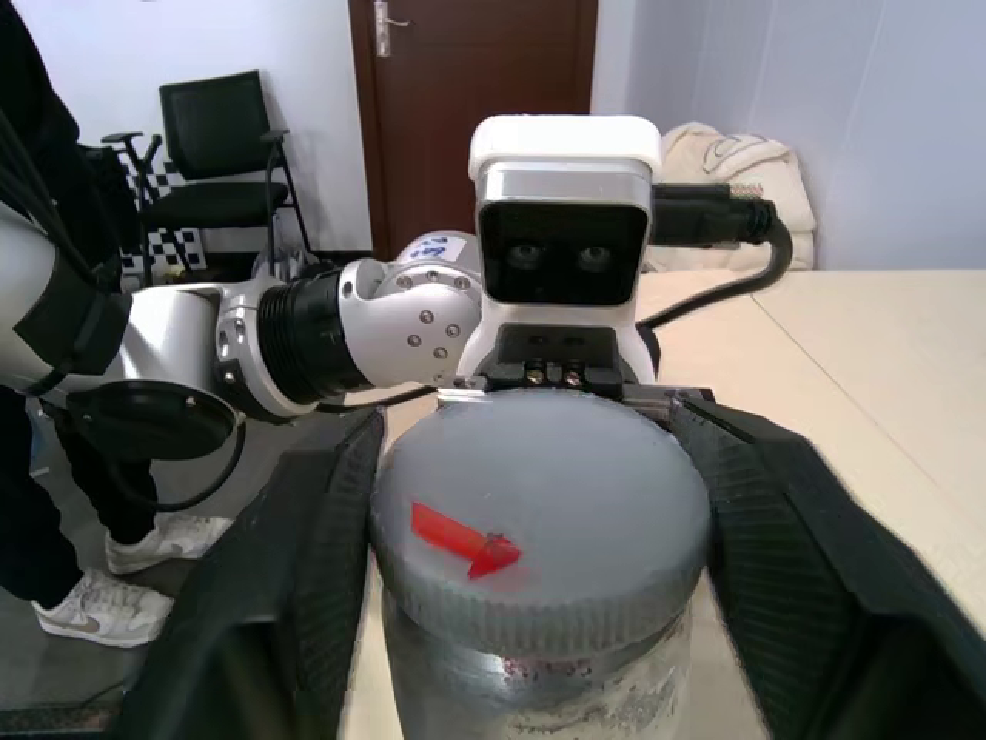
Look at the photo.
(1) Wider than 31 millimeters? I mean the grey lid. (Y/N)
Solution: Y
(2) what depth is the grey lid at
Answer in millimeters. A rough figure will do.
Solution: around 84 millimeters
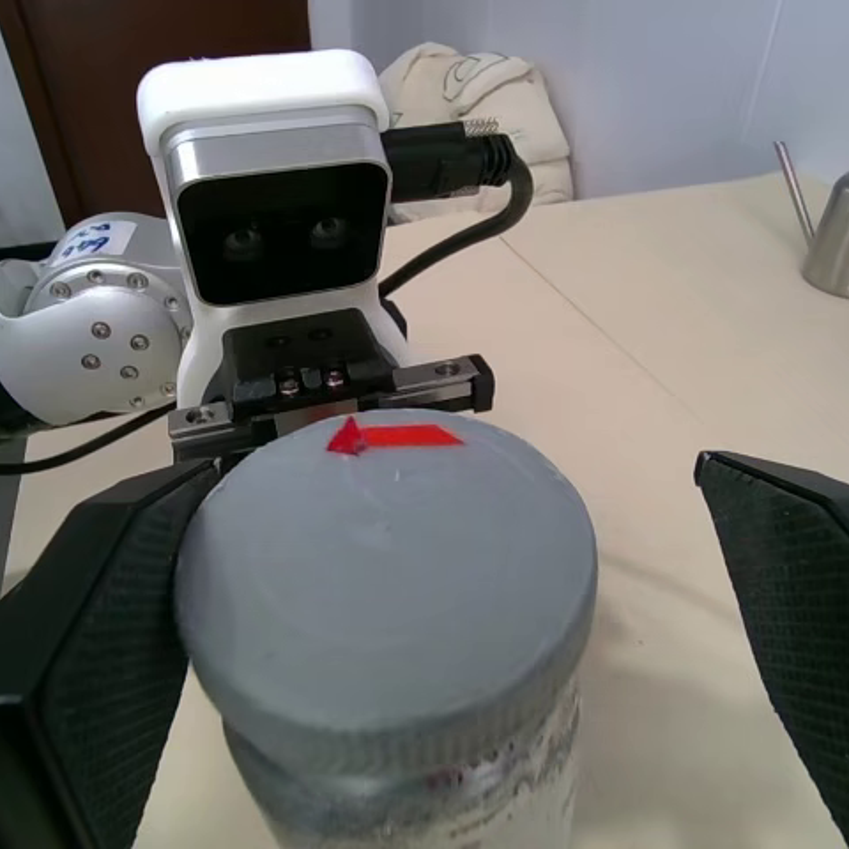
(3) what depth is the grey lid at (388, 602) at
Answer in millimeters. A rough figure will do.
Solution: around 76 millimeters
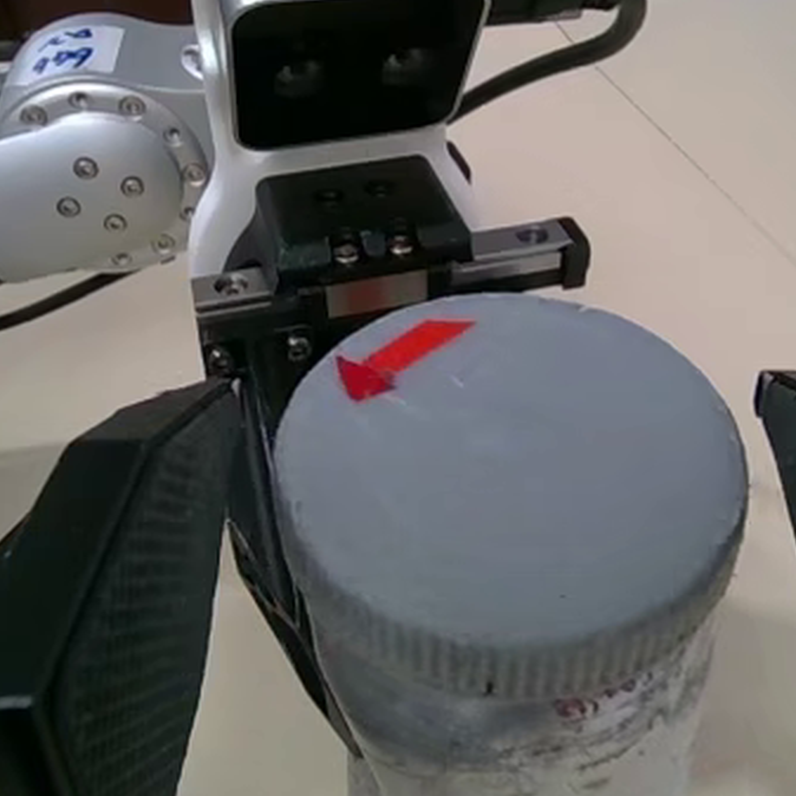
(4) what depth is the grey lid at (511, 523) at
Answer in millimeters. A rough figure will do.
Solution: around 86 millimeters
